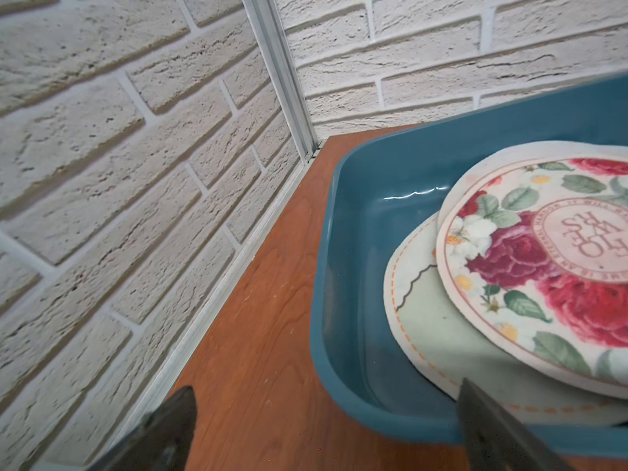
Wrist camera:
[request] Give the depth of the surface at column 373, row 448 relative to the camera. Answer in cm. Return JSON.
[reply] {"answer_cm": 15.9}
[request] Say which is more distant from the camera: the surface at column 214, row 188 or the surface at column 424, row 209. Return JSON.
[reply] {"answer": "surface at column 214, row 188"}
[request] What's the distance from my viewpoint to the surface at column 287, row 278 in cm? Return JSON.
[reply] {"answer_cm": 28.9}
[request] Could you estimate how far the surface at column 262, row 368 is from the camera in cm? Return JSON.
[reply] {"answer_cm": 22.8}
